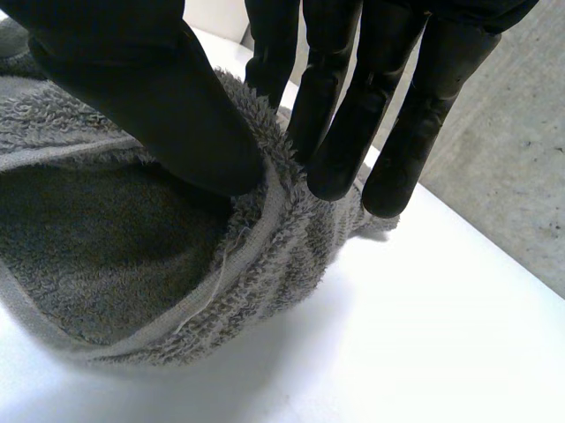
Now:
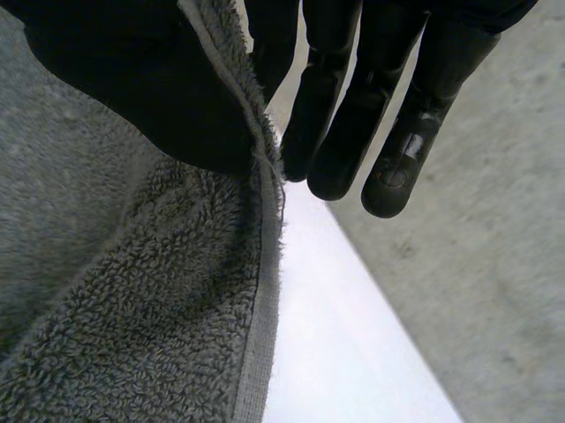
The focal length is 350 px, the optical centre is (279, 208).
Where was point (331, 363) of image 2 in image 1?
[543, 356]
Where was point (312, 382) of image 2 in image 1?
[540, 377]
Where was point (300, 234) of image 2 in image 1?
[446, 237]
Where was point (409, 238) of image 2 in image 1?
[554, 216]
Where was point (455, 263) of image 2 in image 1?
out of view
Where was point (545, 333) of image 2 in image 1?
out of view
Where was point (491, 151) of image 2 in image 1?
out of view
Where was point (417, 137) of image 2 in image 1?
moved
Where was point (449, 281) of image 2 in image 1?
out of view
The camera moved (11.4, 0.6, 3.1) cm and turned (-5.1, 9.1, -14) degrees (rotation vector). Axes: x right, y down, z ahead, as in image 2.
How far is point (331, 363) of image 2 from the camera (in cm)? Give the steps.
Match in image 1: (543, 356)
Lens distortion: small
Corrected for the turn = (543, 356) rotated by (5.1, -9.1, 14) degrees = (424, 355)
Parallax in x = 424 - 331 = 93 px
Pixels from centre = 424 - 279 = 145 px
Depth = (focal length × move right - pixels from centre × move ahead) / parallax = (350 × 11.4 - 145 × 3.1) / 93 = (3990 - 449.5) / 93 = 3540.5 / 93 = 38.1 cm
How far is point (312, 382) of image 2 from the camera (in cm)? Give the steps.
Match in image 1: (540, 377)
Lens distortion: small
Corrected for the turn = (540, 377) rotated by (5.1, -9.1, 14) degrees = (417, 372)
Parallax in x = 417 - 312 = 105 px
Pixels from centre = 417 - 279 = 138 px
Depth = (focal length × move right - pixels from centre × move ahead) / parallax = (350 × 11.4 - 138 × 3.1) / 105 = (3990 - 427.8) / 105 = 3562.2 / 105 = 33.9 cm
